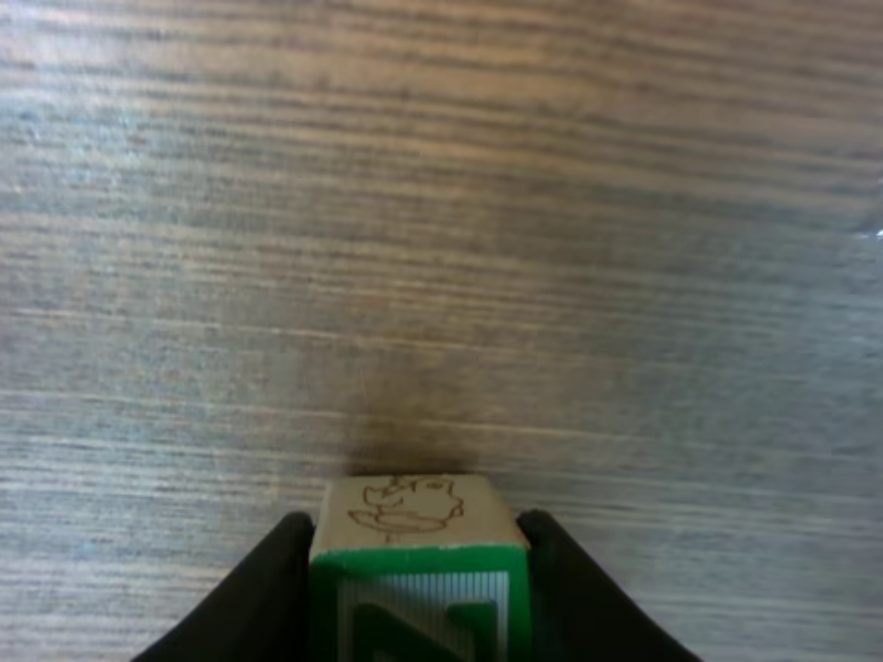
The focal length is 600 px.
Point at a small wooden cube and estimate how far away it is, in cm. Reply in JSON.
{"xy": [416, 554], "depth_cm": 7.9}
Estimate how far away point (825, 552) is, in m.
0.120
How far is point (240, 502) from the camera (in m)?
0.112
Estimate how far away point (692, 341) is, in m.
0.108
